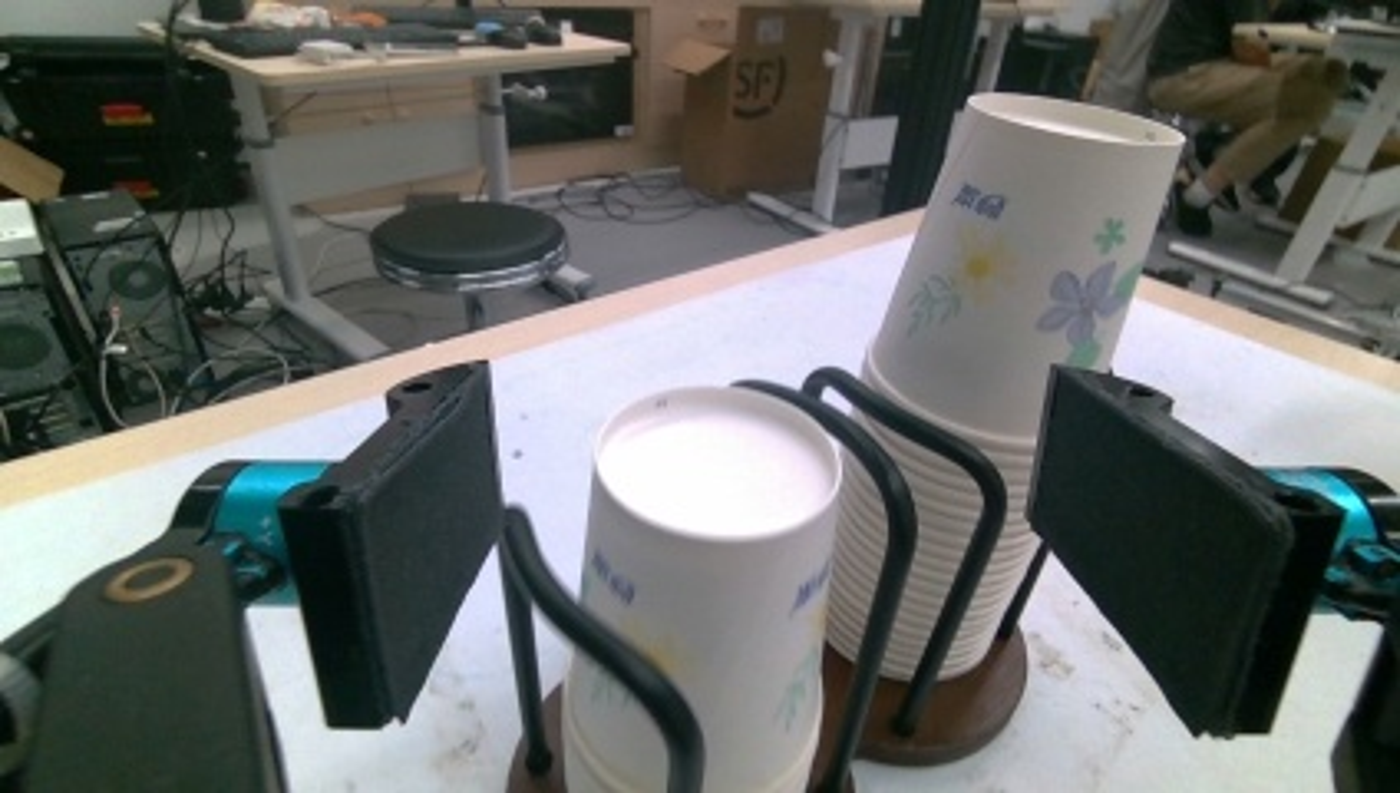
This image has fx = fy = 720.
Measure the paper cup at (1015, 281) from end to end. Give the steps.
Actual size ≈ 9.7 cm
Edges: (966, 426), (1076, 104)
Apparent size = √((1076 - 966)² + (426 - 104)²) = 340 px
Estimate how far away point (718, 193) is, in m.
2.720
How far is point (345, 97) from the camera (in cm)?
167.6
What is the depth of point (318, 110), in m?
1.630
